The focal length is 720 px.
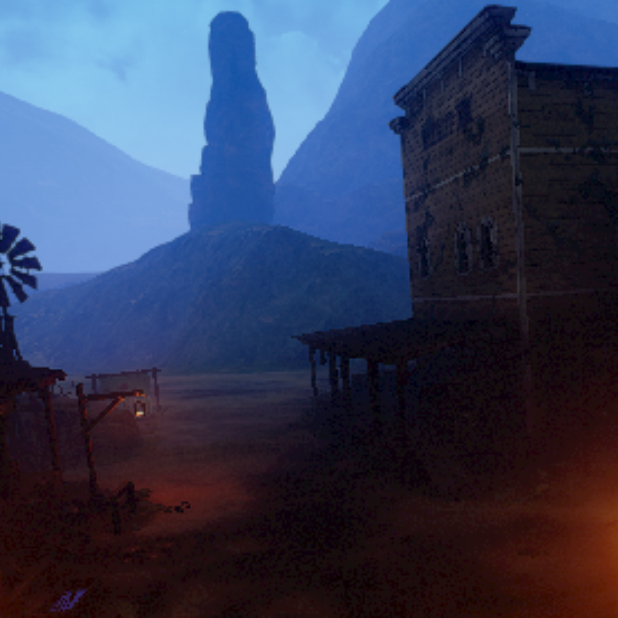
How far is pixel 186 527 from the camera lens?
17.7 meters

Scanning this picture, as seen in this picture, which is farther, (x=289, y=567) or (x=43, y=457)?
(x=43, y=457)

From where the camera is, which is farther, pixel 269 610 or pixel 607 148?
pixel 607 148

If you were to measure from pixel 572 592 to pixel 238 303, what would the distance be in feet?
194

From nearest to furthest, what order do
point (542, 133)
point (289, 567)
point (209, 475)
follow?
point (289, 567) < point (542, 133) < point (209, 475)

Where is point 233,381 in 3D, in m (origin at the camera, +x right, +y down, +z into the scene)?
(-4.89, 5.28, 52.16)

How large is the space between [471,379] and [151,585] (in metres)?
9.97

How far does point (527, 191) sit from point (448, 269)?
5.90m

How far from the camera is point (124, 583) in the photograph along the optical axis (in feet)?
47.1

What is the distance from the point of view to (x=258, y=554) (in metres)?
15.1

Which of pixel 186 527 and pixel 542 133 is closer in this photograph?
pixel 186 527

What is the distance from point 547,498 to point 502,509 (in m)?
1.35

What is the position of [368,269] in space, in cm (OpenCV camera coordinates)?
(588, -350, 6751)

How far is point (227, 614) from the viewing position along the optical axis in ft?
40.1

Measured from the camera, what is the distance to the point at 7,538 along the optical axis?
1616 centimetres

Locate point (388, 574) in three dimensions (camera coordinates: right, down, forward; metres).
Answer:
(1.51, 5.00, 13.02)

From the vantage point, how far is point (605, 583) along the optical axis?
11.3 metres

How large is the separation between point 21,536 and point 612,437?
15787 millimetres

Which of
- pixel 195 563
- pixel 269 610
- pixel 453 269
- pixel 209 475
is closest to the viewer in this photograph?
pixel 269 610

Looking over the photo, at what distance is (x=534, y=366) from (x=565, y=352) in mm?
1281

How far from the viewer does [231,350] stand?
65.4 meters

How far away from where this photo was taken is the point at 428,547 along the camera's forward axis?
1418 centimetres

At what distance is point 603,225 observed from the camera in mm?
20202
